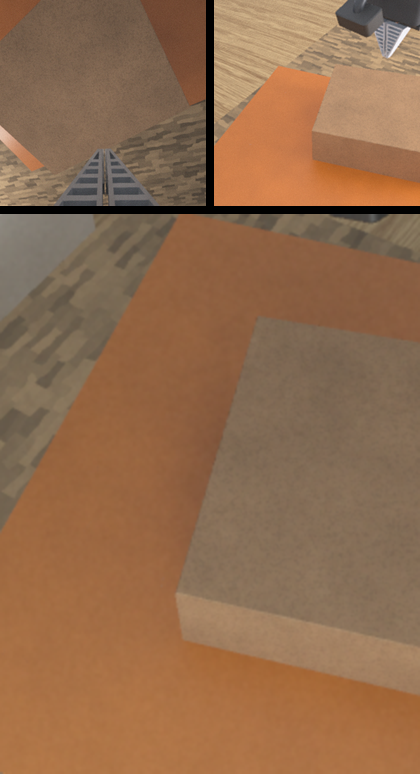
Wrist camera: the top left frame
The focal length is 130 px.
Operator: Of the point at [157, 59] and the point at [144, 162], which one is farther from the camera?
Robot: the point at [144, 162]
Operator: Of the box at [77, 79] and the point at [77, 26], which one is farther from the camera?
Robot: the box at [77, 79]
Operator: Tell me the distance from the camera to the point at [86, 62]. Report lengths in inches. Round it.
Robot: 6 in
